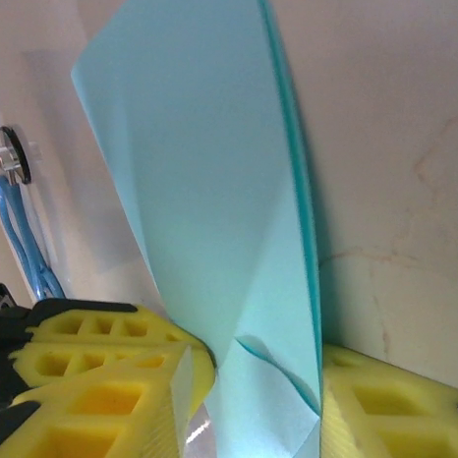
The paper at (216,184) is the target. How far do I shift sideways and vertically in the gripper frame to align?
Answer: 0.8 cm left / 3.6 cm up.
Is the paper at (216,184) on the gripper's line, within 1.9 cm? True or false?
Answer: False.
